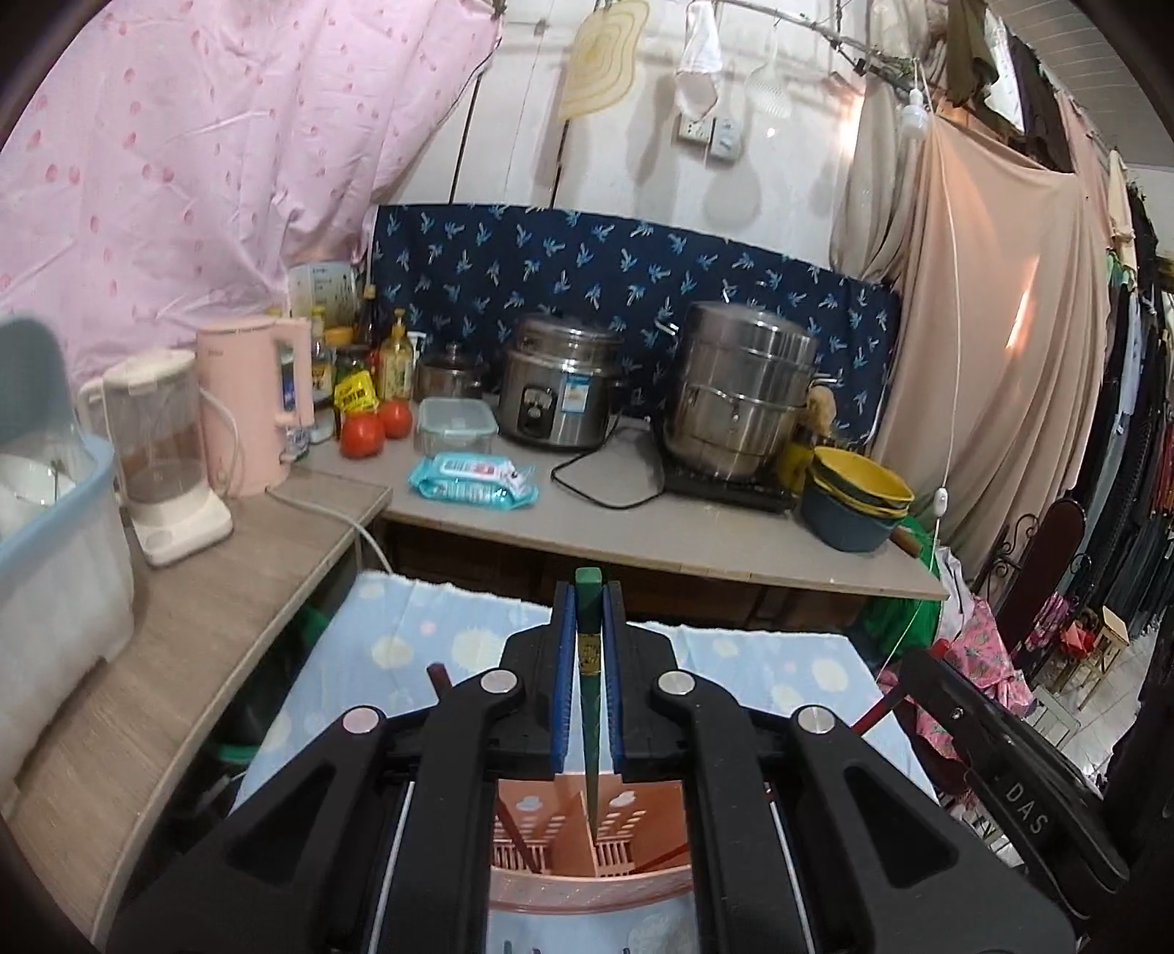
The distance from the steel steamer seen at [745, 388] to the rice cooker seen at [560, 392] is 34.9cm.
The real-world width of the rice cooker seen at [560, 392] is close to 23.0cm.
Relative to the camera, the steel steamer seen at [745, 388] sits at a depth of 76.8cm.
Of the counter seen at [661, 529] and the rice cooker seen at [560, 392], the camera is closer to the counter.
